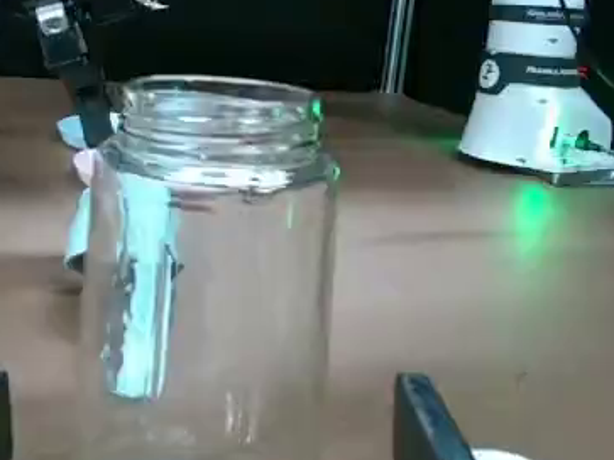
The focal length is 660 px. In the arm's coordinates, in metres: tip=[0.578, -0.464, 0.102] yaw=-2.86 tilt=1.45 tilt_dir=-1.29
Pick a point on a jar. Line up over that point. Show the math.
Jar: at (215, 315)
Where the gripper would land: (206, 382)
Gap right in the picture ≈ 0.002 m
Gap up in the picture ≈ -0.005 m, ignoring height (the point only appears above the landing spot because of the viewpoint)
Picture right, in the arm's axes = (cos(yaw), sin(yaw)) = (cos(-2.86), sin(-2.86)) = (-0.961, -0.278)
Picture up, in the arm's axes = (-sin(yaw), cos(yaw)) = (0.278, -0.961)
Move = gap right * picture right + gap up * picture up = 0.002 * (-0.961, -0.278) + (-0.005) * (0.278, -0.961) = (-0.003, 0.004) m
Goal = tip + move = (0.578, -0.464) + (-0.003, 0.004) = (0.575, -0.460) m
Length of the move = sqrt((-0.003)^2 + 0.004^2) = 0.005 m
Already lined up (within 0.02 m)? 0.005 < 0.02, so yes
